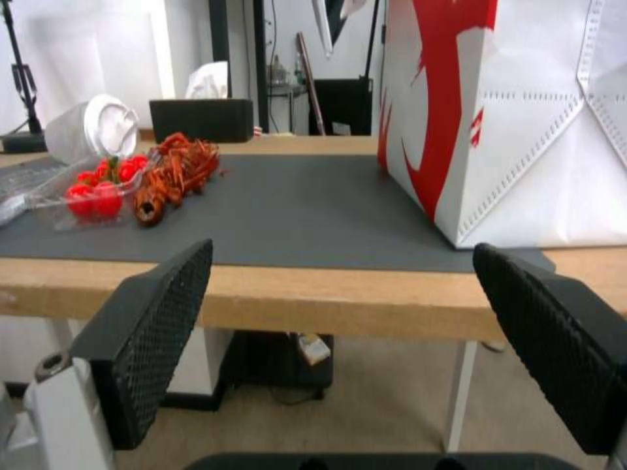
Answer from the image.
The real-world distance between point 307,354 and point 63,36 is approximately 1.04m.
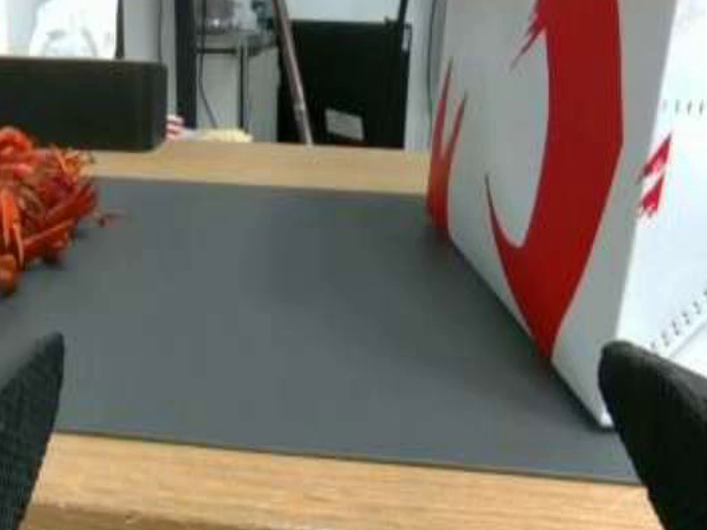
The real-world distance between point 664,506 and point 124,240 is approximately 0.40m.
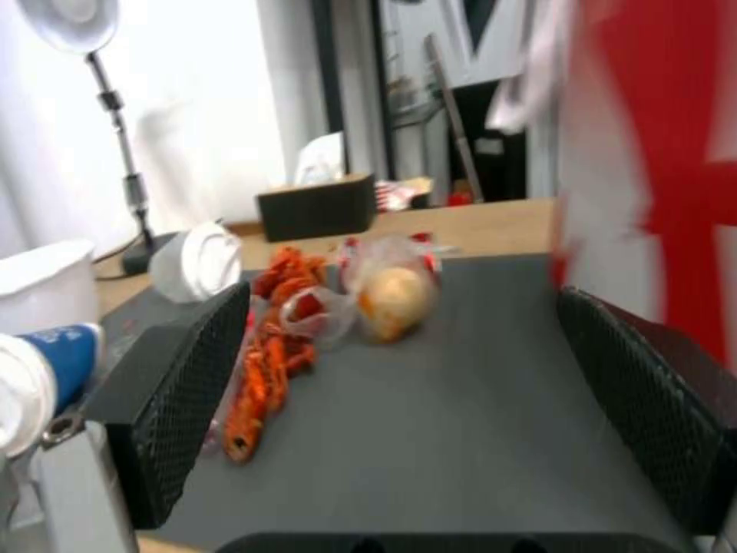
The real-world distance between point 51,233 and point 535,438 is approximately 1.42m.
